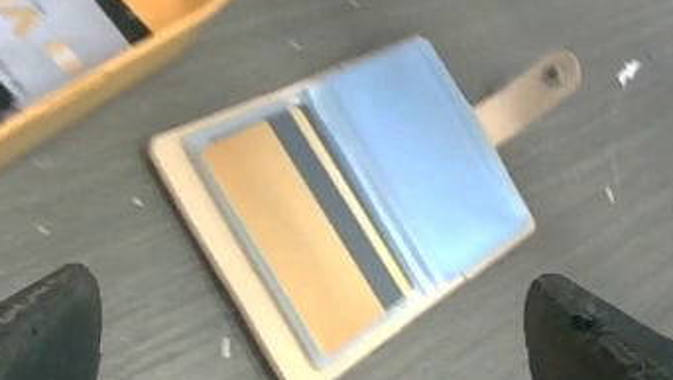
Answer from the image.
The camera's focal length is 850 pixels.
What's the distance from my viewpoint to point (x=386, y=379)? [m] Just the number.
0.317
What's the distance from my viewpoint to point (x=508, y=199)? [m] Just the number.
0.375
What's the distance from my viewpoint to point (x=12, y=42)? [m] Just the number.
0.269
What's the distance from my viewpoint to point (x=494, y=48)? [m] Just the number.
0.424
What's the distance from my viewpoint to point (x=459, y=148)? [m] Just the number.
0.369
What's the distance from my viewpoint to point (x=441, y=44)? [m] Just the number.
0.404
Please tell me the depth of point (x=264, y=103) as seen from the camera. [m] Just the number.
0.326
